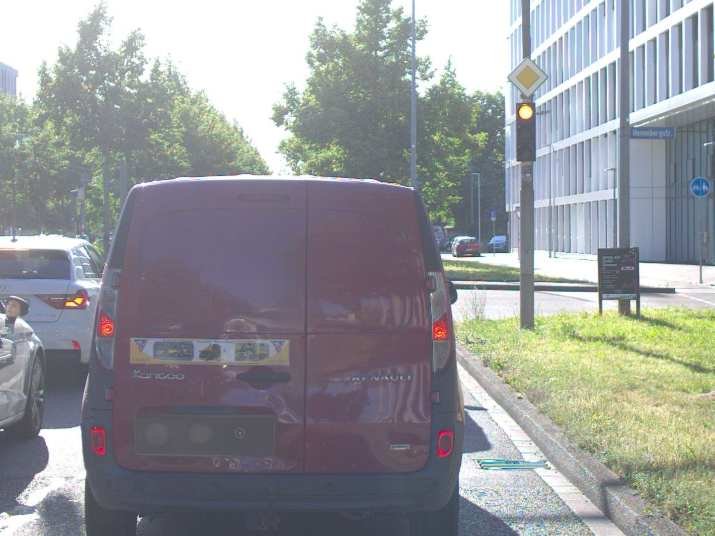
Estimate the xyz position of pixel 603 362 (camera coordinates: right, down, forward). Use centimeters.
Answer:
(260, 99, 1797)

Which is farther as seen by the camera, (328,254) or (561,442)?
(561,442)

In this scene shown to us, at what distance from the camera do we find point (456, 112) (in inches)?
2625

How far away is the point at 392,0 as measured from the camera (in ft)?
223

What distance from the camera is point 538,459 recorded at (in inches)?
468

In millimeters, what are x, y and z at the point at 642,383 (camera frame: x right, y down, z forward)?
(2531, 1018, 15137)

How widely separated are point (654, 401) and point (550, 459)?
2369 millimetres

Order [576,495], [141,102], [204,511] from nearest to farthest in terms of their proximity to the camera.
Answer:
[204,511] < [576,495] < [141,102]

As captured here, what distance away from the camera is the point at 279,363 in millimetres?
7458

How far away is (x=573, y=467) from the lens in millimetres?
11277

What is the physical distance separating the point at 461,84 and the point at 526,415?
53.5 m

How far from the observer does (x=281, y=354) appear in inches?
294

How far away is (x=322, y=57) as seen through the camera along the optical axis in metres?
69.5

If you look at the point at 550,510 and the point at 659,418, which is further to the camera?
the point at 659,418

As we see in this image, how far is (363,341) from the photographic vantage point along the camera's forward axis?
7487 mm

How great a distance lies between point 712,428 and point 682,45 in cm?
6281

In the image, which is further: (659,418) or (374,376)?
(659,418)

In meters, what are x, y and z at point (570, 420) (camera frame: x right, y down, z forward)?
(1.58, 1.13, 12.66)

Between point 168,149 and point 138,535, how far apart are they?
64246mm

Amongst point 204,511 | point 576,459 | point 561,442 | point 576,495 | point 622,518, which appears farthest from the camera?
point 561,442

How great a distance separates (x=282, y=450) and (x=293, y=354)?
42 centimetres

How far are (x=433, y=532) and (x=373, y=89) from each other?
5928cm

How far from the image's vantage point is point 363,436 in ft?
24.6
